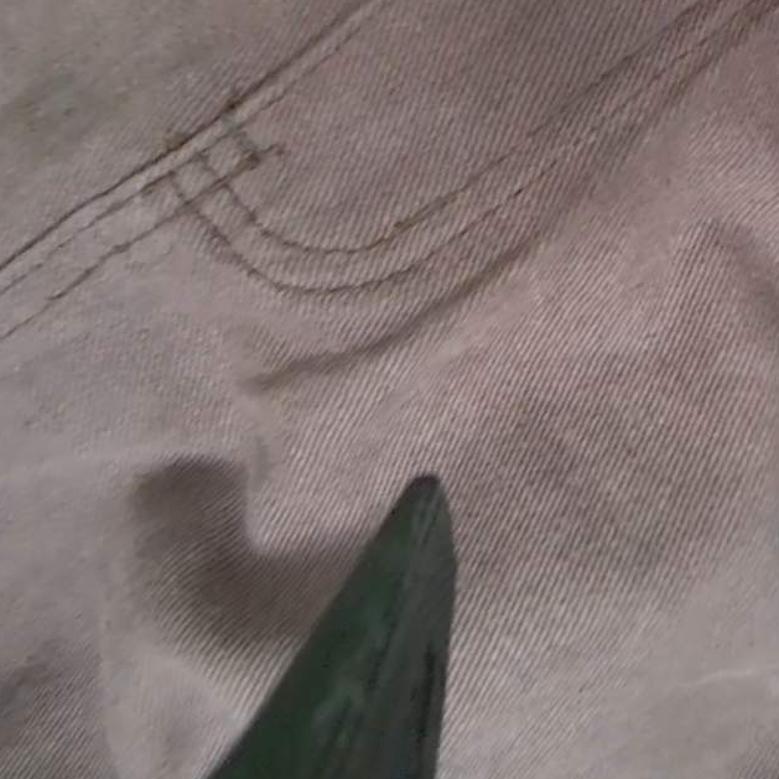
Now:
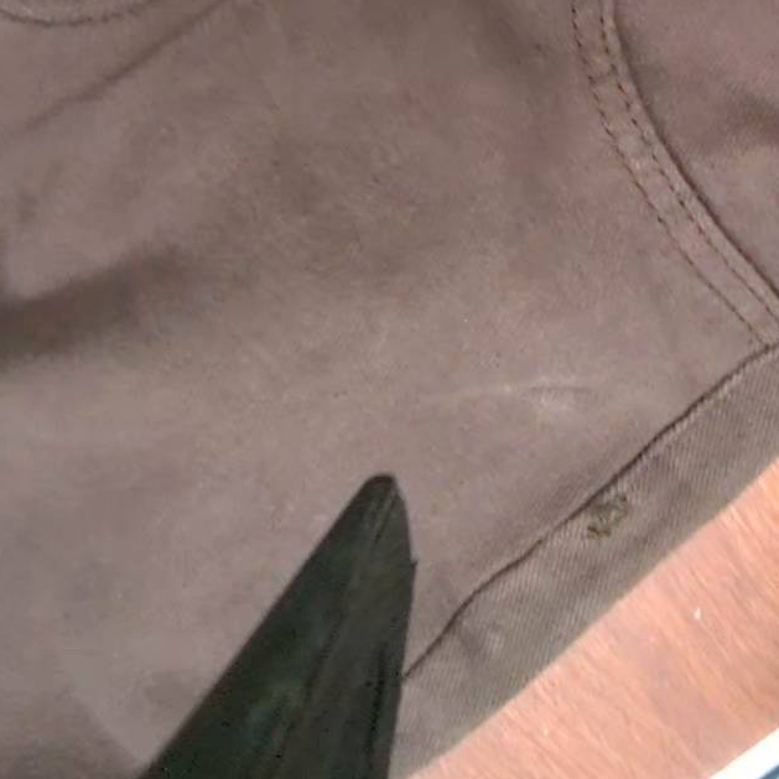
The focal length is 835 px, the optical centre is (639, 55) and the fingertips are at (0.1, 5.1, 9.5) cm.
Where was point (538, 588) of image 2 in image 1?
out of view
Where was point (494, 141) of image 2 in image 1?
[762, 418]
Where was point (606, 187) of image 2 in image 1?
out of view
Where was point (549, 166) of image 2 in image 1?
out of view
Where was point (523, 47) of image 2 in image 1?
out of view
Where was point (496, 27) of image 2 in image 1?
[758, 289]
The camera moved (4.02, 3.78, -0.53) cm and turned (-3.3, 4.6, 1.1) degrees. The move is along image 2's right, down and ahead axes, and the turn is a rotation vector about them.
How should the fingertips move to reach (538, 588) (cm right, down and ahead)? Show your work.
Match in image 1: out of view, so can't triangulate
Estimated depth ≈ 20.3 cm
Right of the camera ≈ -2.4 cm
Down from the camera ≈ 12.1 cm
Offset = (right, down, depth) − fingertips = (-2.4, 12.1, 20.3) − (0.1, 5.1, 9.5) = (-2.5, 7.0, 10.8) cm
Between the fingers? no
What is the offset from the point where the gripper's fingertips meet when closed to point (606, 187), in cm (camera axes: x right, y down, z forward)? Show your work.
Match in image 1: out of view, so can't triangulate
Estimated depth ≈ 18.0 cm
Right of the camera = (x − centre x) × depth ÷ focal length = (606 − 639) × 18.0 ÷ 835 = -0.7 cm
Down from the camera = (y − centre y) × depth ÷ focal length = (187 − 55) × 18.0 ÷ 835 = 2.8 cm
Offset = (right, down, depth) − fingertips = (-0.7, 2.8, 18.0) − (0.1, 5.1, 9.5) = (-0.8, -2.3, 8.5) cm
Between the fingers? no
